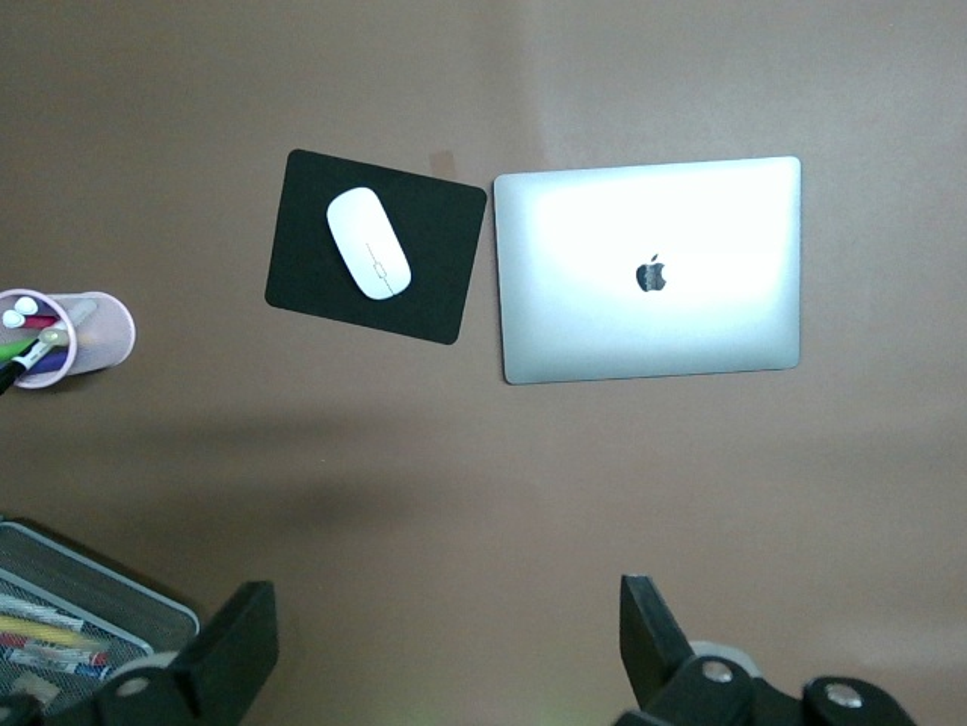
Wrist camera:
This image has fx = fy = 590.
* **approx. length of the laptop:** 30.3 cm
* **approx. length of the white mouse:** 11.1 cm
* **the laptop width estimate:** 20.8 cm
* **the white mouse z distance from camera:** 57.4 cm
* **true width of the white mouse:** 5.7 cm
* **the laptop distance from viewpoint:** 58.8 cm
